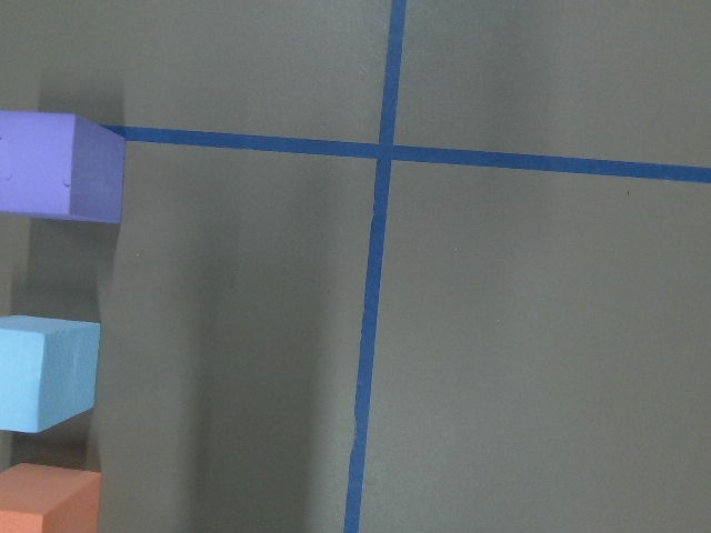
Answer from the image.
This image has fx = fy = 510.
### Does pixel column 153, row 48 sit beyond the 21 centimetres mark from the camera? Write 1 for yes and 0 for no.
1

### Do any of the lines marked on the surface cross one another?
Yes, two of the lines cross one another.

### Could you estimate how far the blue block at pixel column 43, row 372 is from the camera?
Its depth is about 31 centimetres.

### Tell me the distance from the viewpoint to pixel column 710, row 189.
Approximately 34 centimetres.

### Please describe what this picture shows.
The picture shows a grey surface marked with two crossing blue lines, with a purple block, a light blue block and an orange block along the left edge.

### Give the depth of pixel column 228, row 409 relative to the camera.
It's 36 centimetres away.

